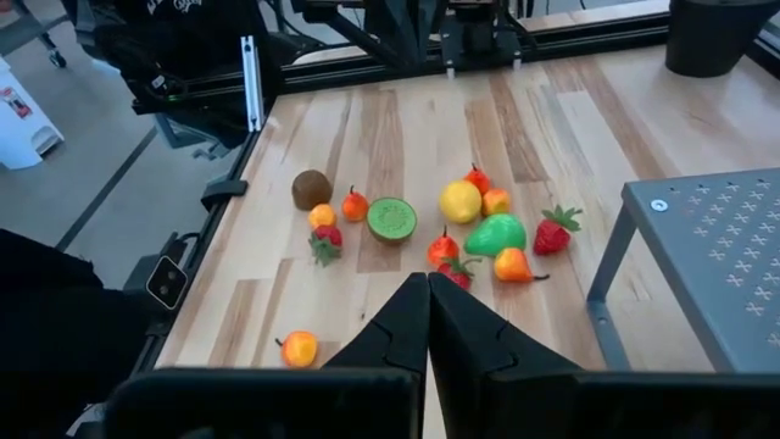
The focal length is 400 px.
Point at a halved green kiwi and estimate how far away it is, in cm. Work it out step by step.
Position in the image: (391, 218)
Edge pixels: (367, 221), (416, 221)
Size in the image = 416 - 367 = 49 px
True size ≈ 5.0 cm
Distance from the camera = focal length * true size / size in the image = 400 * 5.0 / 49 = 40.8 cm
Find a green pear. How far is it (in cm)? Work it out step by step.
Position in the image: (500, 232)
Edge pixels: (465, 242), (523, 228)
Size in the image = sqrt((523 - 465)^2 + (242 - 228)^2) = 60 px
True size ≈ 5.8 cm
Distance from the camera = focal length * true size / size in the image = 400 * 5.8 / 60 = 38.7 cm
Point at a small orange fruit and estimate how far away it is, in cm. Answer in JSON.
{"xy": [321, 215], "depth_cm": 43.7}
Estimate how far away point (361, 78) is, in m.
0.687
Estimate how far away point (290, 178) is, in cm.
53.4
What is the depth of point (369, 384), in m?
0.035
